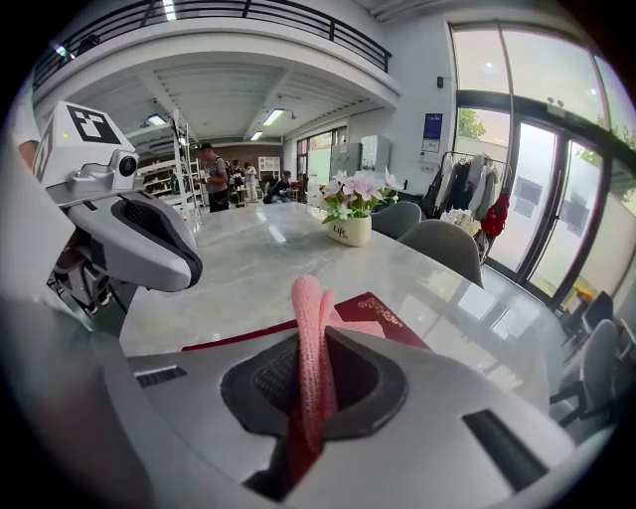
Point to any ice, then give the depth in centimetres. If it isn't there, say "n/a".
n/a
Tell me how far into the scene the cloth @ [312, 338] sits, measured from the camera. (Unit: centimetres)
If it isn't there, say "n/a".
8
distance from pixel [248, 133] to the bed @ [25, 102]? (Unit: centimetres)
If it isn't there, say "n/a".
n/a
